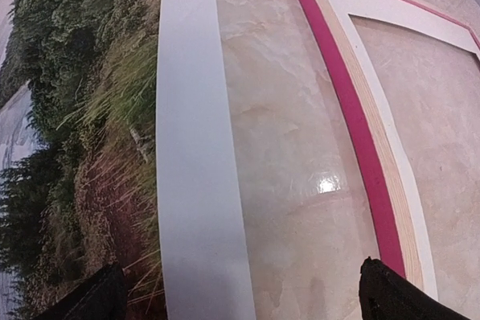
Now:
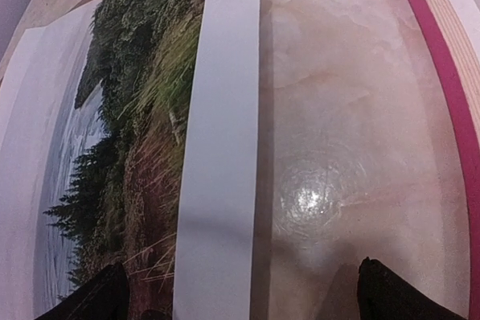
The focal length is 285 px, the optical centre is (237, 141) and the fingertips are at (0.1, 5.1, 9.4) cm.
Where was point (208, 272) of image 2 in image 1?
[205, 280]
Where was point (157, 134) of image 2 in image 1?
[116, 150]
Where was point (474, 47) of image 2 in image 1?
[375, 100]
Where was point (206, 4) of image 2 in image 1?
[161, 25]
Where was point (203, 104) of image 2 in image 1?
[168, 124]
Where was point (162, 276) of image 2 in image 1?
[147, 295]
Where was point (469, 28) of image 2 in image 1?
[371, 85]
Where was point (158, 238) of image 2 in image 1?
[136, 257]
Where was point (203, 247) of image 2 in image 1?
[194, 258]
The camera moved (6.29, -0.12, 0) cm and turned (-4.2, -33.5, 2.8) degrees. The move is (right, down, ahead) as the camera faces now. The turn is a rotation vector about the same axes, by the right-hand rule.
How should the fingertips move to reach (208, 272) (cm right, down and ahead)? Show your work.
Match in image 1: (205, 280)
Lens distortion: noticeable, but triangulation still works here
Corrected for the turn = (205, 280) rotated by (4.2, 33.5, -2.8) degrees = (388, 267)
Shift in x = 388 − 208 = 180 px
Pixels from centre = 388 − 237 = 151 px
Depth = (focal length × move right − pixels from centre × move ahead) ÷ shift = (285 × 6.29 − 151 × 0) ÷ 180 = (1792.65 − 0) ÷ 180 = 1792.65 ÷ 180 = 10.0 cm
Right of the camera ≈ -1.1 cm
Down from the camera ≈ 5.0 cm
Offset = (right, down, depth) − fingertips = (-1.1, 5.0, 10.0) − (0.1, 5.1, 9.4) = (-1.2, -0.1, 0.6) cm
If I closed now, would that point be between the fingertips? maybe
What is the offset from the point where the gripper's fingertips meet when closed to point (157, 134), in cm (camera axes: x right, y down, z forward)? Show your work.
Match in image 1: (116, 150)
Lens distortion: small
Corrected for the turn = (116, 150) rotated by (4.2, 33.5, -2.8) degrees = (290, 130)
Shift in x = 290 − 157 = 133 px
Pixels from centre = 290 − 237 = 53 px
Depth = (focal length × move right − pixels from centre × move ahead) ÷ shift = (285 × 6.29 − 53 × 0) ÷ 133 = (1792.65 − 0) ÷ 133 = 1792.65 ÷ 133 = 13.5 cm
Right of the camera = (x − centre x) × depth ÷ focal length = (157 − 237) × 13.5 ÷ 285 = -3.8 cm
Down from the camera = (y − centre y) × depth ÷ focal length = (134 − 141) × 13.5 ÷ 285 = -0.3 cm
Offset = (right, down, depth) − fingertips = (-3.8, -0.3, 13.5) − (0.1, 5.1, 9.4) = (-3.9, -5.4, 4.1) cm
If I closed now, would that point be between the fingertips? no
